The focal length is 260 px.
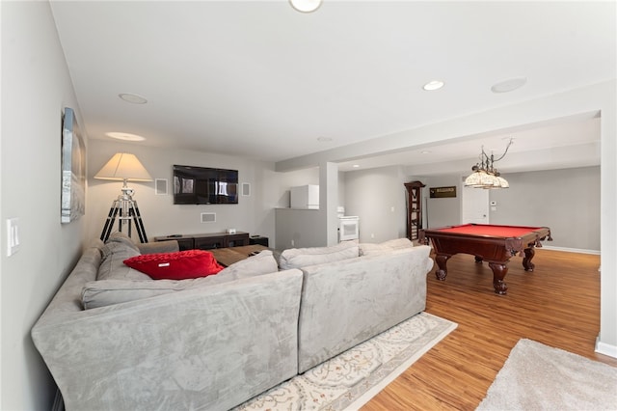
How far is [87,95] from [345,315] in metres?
3.07

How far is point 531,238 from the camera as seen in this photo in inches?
150

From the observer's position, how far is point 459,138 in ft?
10.2

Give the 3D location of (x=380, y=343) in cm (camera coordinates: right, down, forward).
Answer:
(62, 119, 225)

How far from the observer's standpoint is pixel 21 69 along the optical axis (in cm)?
96

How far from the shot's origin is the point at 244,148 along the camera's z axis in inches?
185

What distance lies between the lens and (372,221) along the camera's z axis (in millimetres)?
7258

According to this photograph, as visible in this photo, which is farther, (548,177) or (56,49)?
(548,177)

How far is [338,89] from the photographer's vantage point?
235cm

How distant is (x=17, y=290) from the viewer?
93 cm

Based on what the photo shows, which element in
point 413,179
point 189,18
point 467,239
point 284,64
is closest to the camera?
point 189,18

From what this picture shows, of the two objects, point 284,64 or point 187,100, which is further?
point 187,100

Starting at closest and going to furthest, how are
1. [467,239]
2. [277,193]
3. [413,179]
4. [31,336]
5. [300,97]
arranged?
[31,336] < [300,97] < [467,239] < [277,193] < [413,179]

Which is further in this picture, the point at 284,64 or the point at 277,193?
the point at 277,193

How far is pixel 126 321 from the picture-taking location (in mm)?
1197

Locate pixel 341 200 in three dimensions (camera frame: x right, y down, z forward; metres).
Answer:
(1.02, -0.16, 8.01)

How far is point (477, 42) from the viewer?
1.67m

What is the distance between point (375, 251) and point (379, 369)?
0.96 meters

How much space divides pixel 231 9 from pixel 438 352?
9.17ft

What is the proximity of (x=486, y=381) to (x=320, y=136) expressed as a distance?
3274 millimetres

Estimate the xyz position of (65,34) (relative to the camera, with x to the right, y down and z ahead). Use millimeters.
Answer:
(-1474, -1036, 1580)

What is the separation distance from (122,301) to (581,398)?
2.73 m

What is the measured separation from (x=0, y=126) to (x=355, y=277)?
6.57 feet
